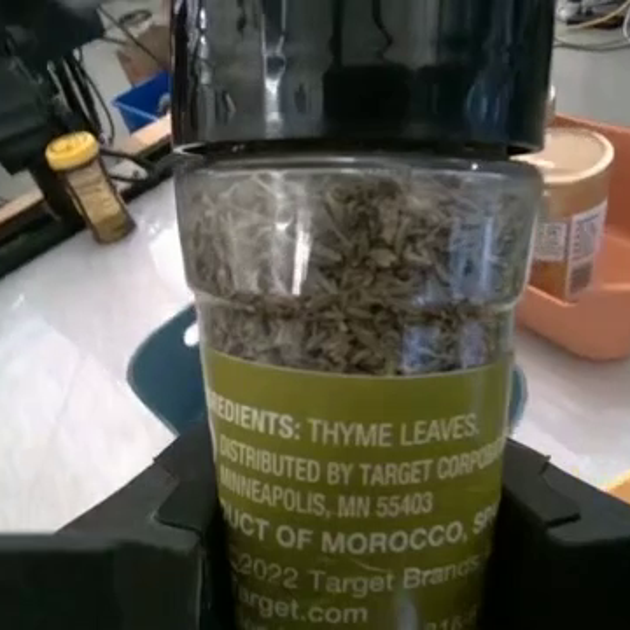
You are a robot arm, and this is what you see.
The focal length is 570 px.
After turning the printed photo 360 degrees, which side of the dark lid at [378, 70] is the jar at [74, 163] on, left or right?
left
From the camera's view, can you rule out the jar at [74, 163] being to the right of the dark lid at [378, 70]?
yes
To centre the teal bin at [163, 370] in view, should the wrist camera pan right or left?
left
